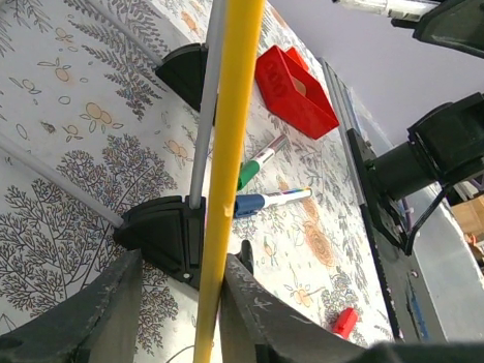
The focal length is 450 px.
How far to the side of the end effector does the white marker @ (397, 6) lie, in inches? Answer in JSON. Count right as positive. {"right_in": 4.2}
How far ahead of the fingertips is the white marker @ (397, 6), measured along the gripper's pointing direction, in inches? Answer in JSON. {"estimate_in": 5.1}
